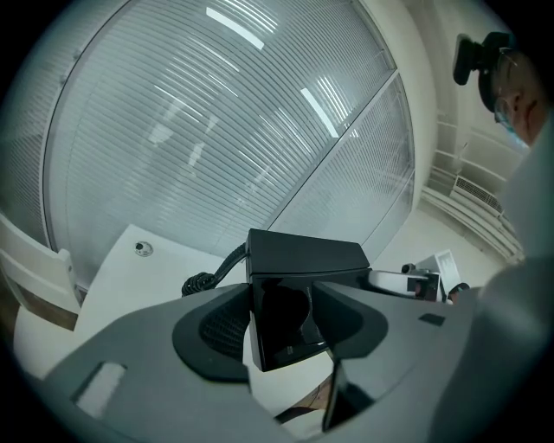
Operator: What is the true 3D distance from the point at column 196, row 187 to the point at column 357, row 113 in centimetres? Format: JSON
Robot: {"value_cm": 79.9}
Operator: Assess if the point at column 176, row 295 is at a larger distance from the camera than the point at column 357, row 113. Format: JSON
Robot: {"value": false}
Operator: farther from camera: the point at column 301, row 105 or the point at column 394, row 247? Format: JSON
Robot: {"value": "point at column 394, row 247"}
Operator: Give the 3D distance separating the point at column 301, row 105 and the point at column 394, row 247. Report lengths in centimetres. Format: JSON
Robot: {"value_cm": 257.6}
Operator: what depth is the point at column 292, row 169 at
Report lengths in centimetres. Format: JSON
Robot: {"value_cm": 52.5}
Operator: Tell me the distance from the viewpoint to the point at column 196, row 187. Report lengths in centimetres. Format: JSON
Robot: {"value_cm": 41.4}
